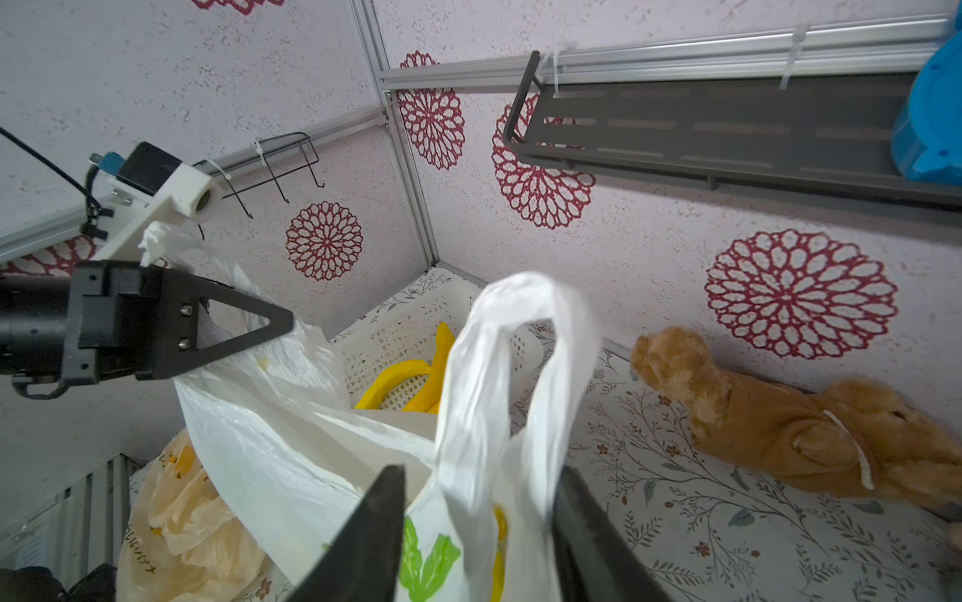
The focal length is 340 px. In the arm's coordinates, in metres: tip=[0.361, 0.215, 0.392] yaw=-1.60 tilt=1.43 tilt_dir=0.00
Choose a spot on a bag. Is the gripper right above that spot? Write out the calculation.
Bag: pixel (295, 454)
Spot straight below the gripper: (484, 504)
Offset right in the image ≈ -0.133 m
Offset up in the image ≈ 0.072 m
Image right, in the arm's axes = (cos(yaw), sin(yaw)) = (cos(-1.60), sin(-1.60)) = (-0.029, -1.000)
Image up, in the arm's axes = (-sin(yaw), cos(yaw)) = (1.000, -0.029)
Move = offset right × image right + offset up × image up = -0.133 × (-0.029, -1.000) + 0.072 × (1.000, -0.029) = (0.076, 0.131) m
Goal = tip + move = (0.361, 0.215) + (0.076, 0.131) = (0.437, 0.346) m
Distance to move = √(0.076² + 0.131²) = 0.151 m
Lined up (within 0.02 m)? 0.151 ≥ 0.02, so no
